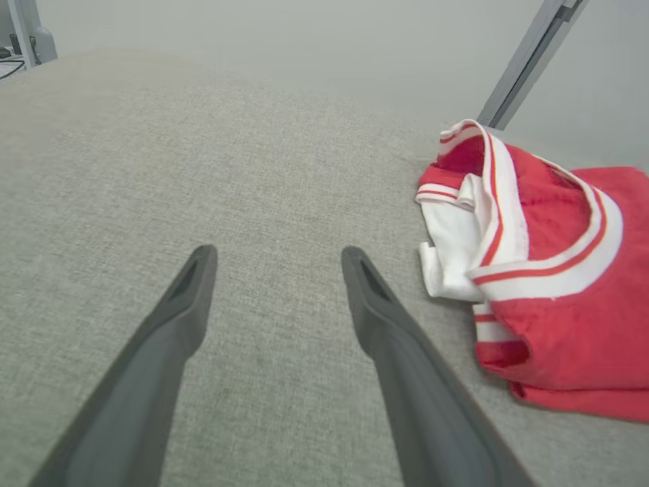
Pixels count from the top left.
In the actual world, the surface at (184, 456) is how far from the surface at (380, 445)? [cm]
7.1
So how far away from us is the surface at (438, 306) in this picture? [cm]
17.5
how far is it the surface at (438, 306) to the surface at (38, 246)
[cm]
19.9
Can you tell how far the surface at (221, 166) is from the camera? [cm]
21.3
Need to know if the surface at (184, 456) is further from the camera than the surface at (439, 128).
no
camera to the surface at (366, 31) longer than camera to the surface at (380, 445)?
yes
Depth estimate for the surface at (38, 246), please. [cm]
14.4
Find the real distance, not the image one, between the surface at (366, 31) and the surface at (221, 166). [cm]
53.3
